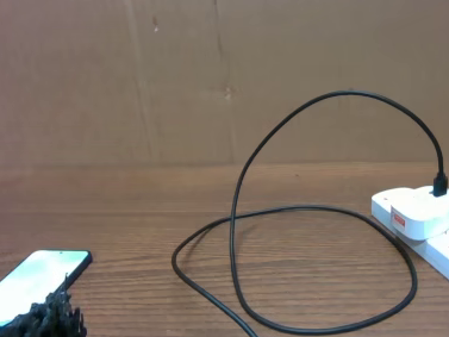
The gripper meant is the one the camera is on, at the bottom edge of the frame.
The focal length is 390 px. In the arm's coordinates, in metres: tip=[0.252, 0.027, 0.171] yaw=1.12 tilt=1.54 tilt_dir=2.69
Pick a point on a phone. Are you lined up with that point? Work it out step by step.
Phone: pixel (49, 268)
Spot straight below the gripper: below the picture
Offset right in the picture ≈ -0.262 m
Offset up in the picture ≈ 0.257 m
Picture right, in the arm's axes = (cos(yaw), sin(yaw)) = (cos(1.12), sin(1.12)) = (0.436, 0.900)
Picture up, in the arm's axes = (-sin(yaw), cos(yaw)) = (-0.900, 0.436)
Move = offset right × picture right + offset up × picture up = -0.262 × (0.436, 0.900) + 0.257 × (-0.900, 0.436) = (-0.346, -0.124) m
New position = tip + move = (0.252, 0.027) + (-0.346, -0.124) = (-0.094, -0.097) m
Length of the move = √((-0.346)² + (-0.124)²) = 0.368 m
Lined up (within 0.02 m)? 0.368 ≥ 0.02, so no
